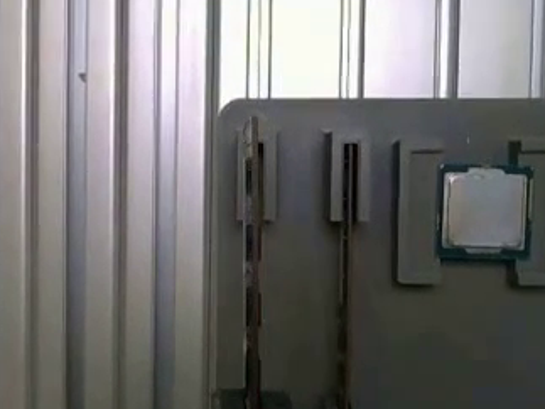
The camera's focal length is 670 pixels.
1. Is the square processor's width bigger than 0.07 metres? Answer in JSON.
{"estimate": false}
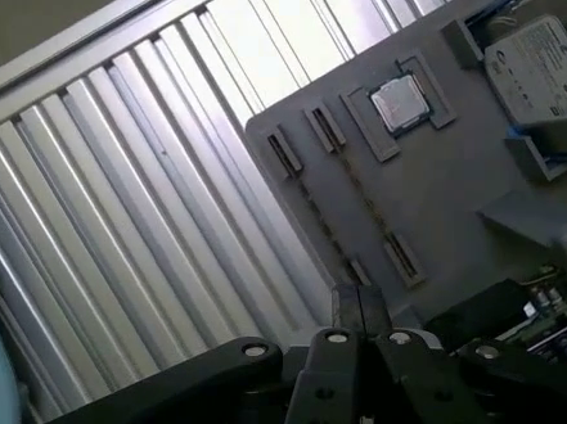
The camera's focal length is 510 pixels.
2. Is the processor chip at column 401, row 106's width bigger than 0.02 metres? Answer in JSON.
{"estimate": true}
